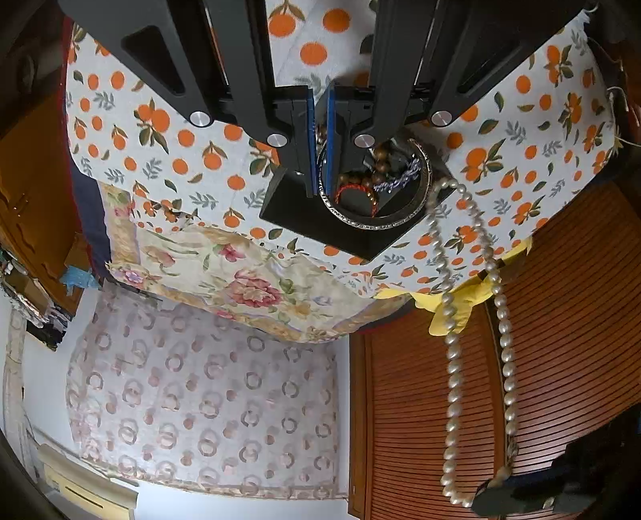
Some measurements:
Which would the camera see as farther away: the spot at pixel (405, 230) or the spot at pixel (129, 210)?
The spot at pixel (129, 210).
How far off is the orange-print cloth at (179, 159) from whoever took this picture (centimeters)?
22.4 centimeters.
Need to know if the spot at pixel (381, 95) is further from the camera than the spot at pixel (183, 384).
No.
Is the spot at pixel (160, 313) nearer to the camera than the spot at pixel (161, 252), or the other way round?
The spot at pixel (161, 252).
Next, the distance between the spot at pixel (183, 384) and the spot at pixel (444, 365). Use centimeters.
172.7 centimeters.
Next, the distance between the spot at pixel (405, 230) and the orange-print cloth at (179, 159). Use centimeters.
24.9 centimeters.
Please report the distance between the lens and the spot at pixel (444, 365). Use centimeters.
80.6 centimeters.
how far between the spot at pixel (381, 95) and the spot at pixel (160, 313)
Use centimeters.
211.5 centimeters.
